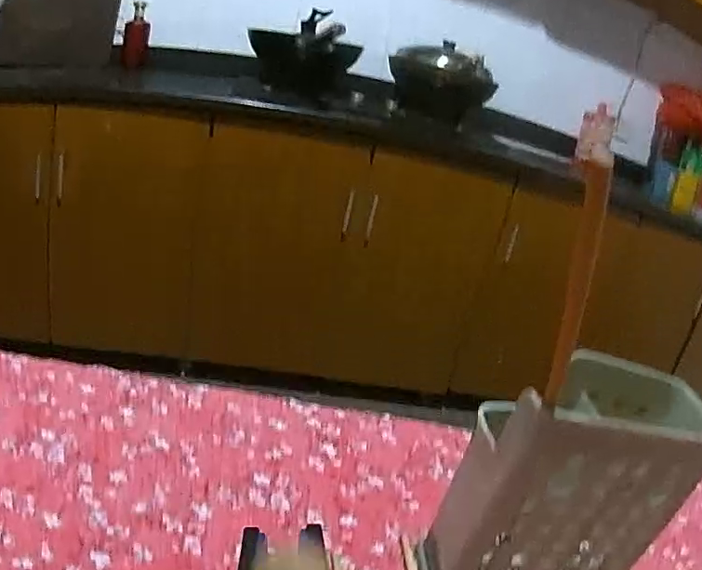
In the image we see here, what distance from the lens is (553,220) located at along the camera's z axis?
1481mm

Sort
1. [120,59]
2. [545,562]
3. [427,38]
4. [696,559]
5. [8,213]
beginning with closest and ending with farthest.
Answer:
[545,562] → [696,559] → [8,213] → [120,59] → [427,38]

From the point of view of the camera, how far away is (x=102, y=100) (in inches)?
47.56

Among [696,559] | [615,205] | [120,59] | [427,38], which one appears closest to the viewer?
[696,559]

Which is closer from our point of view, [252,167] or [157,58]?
[252,167]

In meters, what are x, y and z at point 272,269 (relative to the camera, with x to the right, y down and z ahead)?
(-0.194, -0.041, 1.432)

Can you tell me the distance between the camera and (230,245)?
1.393 metres

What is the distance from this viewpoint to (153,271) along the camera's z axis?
4.550 ft

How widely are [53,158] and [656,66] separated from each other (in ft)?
6.827

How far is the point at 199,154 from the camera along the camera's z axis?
4.240 ft

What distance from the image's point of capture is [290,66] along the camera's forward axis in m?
1.448

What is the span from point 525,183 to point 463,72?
35.7cm

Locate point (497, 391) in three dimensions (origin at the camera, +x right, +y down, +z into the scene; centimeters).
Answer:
(44.6, 30.5, 167.3)

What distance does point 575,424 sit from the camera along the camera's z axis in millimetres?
228

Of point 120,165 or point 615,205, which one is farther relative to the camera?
point 615,205

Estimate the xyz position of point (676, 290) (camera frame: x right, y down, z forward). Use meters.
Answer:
(1.027, -0.030, 1.609)

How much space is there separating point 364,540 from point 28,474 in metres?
0.210

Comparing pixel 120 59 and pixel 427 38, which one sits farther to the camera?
pixel 427 38

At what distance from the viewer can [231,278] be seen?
4.680 ft

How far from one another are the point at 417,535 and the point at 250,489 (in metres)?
0.109

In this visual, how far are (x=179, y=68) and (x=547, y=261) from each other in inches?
49.11

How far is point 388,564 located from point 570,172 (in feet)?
4.978

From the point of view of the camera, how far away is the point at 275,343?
1516 millimetres
